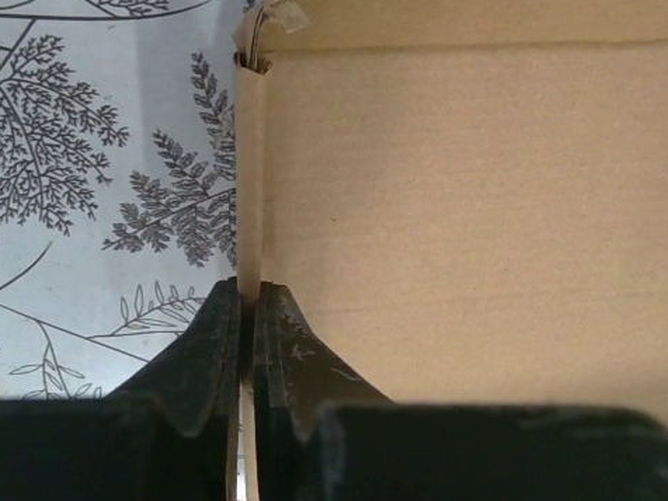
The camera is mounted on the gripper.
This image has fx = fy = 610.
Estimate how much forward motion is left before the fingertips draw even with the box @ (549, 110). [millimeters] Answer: Roughly 42 mm.
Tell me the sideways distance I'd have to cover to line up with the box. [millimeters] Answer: Right 77 mm.
